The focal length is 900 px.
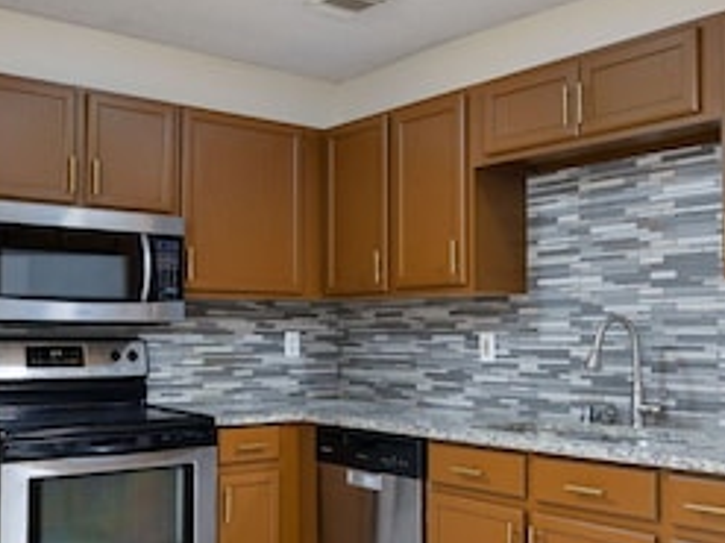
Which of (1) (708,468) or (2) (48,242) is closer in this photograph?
(1) (708,468)

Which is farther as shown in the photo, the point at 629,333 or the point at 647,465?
the point at 629,333

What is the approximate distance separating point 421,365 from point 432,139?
1.02m

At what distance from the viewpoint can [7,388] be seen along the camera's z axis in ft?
11.1

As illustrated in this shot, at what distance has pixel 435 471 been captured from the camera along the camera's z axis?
9.89 feet

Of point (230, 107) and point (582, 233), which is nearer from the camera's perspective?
point (582, 233)

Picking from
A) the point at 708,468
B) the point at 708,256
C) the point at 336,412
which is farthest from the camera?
the point at 336,412

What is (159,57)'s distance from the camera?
394 centimetres

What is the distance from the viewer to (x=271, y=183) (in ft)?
12.8

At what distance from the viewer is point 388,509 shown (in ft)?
10.5

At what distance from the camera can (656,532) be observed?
235 centimetres

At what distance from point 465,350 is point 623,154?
1.07 metres

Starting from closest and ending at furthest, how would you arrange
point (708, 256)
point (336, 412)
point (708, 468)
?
point (708, 468)
point (708, 256)
point (336, 412)

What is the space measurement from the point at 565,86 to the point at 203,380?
1985 millimetres

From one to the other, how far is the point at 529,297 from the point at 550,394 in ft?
1.27

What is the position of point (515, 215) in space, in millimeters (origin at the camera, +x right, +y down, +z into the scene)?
(595, -209, 3494)

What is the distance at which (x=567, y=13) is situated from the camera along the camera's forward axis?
3.40 metres

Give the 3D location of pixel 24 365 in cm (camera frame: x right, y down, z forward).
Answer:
(-126, 36, 341)

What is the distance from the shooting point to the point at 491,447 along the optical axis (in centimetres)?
282

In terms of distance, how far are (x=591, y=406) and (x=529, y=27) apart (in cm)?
149

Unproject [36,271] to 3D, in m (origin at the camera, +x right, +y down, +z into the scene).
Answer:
(-1.15, 0.01, 3.26)

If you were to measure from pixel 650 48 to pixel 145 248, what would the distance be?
6.33 ft

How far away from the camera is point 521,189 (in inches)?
139
